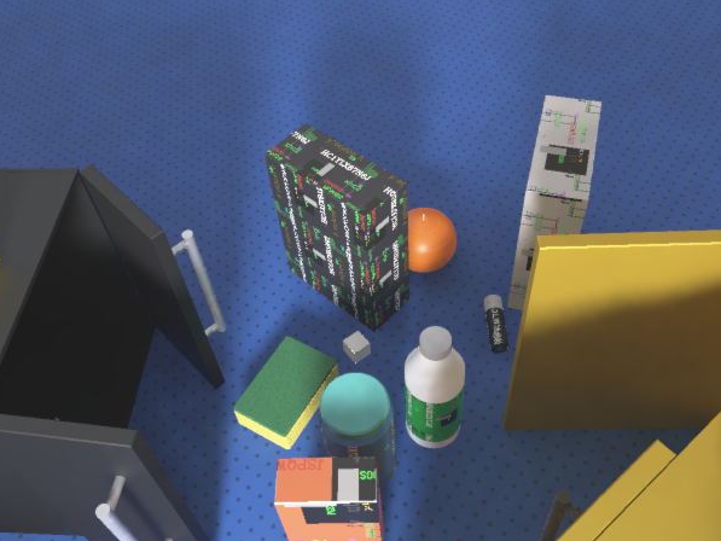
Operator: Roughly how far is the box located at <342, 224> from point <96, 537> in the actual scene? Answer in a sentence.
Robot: distance from the box located at <342, 224> to point <96, 537> is roughly 39.7 centimetres
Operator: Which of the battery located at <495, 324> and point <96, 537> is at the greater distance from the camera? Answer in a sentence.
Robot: From the camera's viewpoint, the farther of the battery located at <495, 324> and point <96, 537> is the battery located at <495, 324>.
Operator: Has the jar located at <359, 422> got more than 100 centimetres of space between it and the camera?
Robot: nope
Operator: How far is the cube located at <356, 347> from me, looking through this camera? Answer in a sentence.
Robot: The camera depth at the cube located at <356, 347> is 86.1 centimetres.
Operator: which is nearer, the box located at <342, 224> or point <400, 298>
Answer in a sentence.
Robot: Of the box located at <342, 224> and point <400, 298>, nearest the camera position is the box located at <342, 224>.
